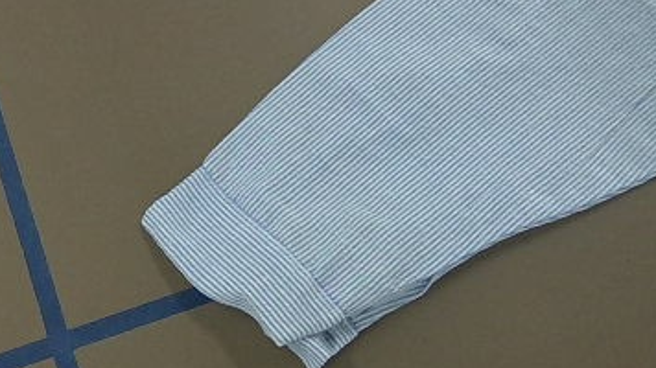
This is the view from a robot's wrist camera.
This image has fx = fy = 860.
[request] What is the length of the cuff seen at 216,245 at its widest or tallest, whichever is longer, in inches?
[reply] roughly 4.4 inches
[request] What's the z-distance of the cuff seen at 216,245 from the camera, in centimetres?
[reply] roughly 42.0 centimetres
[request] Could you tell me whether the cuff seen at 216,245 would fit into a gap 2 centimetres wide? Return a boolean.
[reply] false
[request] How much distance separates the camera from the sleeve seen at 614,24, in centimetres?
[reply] roughly 46.0 centimetres
